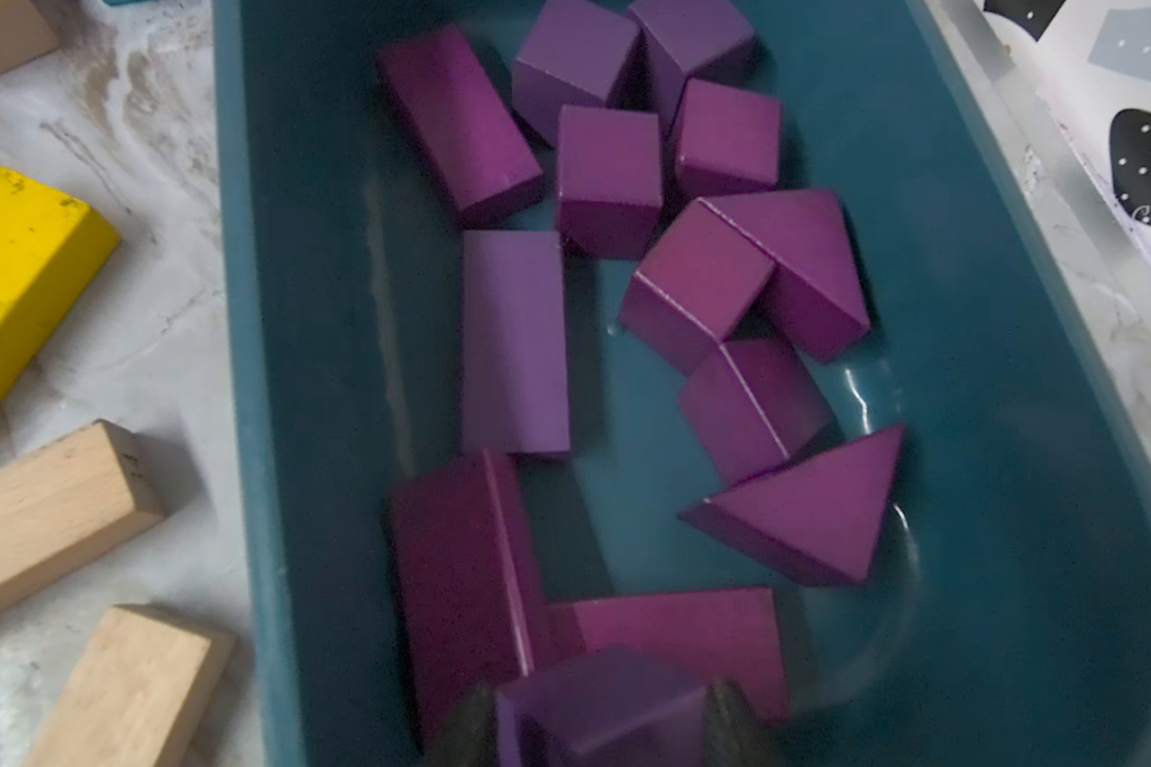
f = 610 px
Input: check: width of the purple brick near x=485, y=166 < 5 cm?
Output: yes
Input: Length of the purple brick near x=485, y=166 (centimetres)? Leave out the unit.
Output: 6.0
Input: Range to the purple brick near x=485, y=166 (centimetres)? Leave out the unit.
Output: 17.8
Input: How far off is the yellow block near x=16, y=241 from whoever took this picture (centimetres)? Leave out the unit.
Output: 15.5
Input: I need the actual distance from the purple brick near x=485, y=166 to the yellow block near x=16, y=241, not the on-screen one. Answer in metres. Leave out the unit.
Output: 0.121
